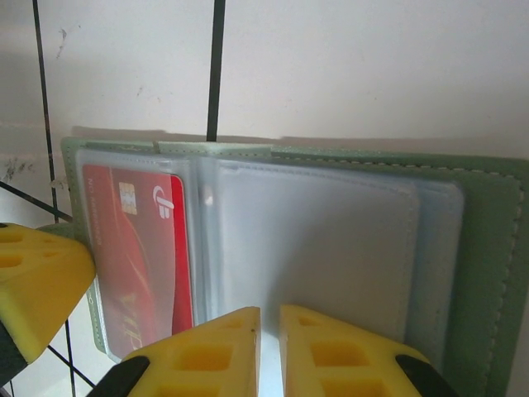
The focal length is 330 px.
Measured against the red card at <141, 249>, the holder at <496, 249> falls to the right in the image.
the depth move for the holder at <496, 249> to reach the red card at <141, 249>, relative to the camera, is farther
